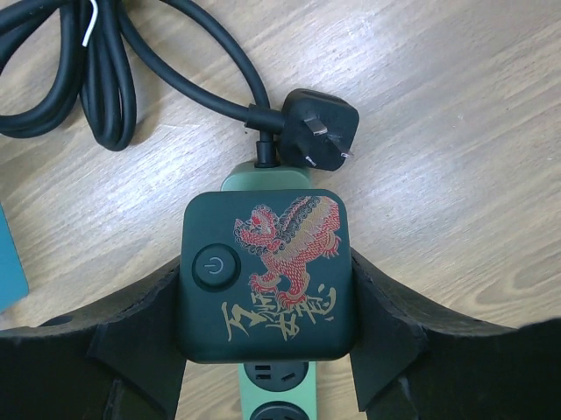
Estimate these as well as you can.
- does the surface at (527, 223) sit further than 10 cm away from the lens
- Yes
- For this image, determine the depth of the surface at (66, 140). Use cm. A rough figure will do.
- 19 cm
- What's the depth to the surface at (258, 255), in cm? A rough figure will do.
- 12 cm
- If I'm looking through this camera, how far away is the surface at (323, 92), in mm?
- 180 mm
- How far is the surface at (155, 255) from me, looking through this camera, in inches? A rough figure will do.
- 8 in
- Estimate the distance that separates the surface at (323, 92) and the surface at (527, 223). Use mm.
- 138 mm
